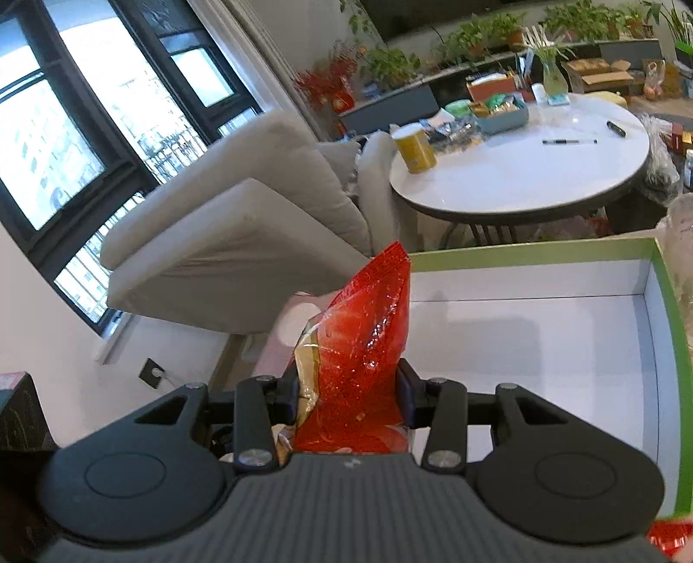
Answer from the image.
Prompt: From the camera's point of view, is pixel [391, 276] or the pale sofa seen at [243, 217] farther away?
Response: The pale sofa seen at [243, 217].

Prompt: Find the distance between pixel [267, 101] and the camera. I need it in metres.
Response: 1.922 metres.

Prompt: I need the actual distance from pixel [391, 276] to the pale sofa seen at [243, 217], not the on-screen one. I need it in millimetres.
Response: 342 millimetres.

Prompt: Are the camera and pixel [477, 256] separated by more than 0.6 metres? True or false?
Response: False.

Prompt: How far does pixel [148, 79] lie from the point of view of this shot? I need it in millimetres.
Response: 1235 millimetres.

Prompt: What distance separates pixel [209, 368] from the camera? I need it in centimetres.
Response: 122.4 centimetres.

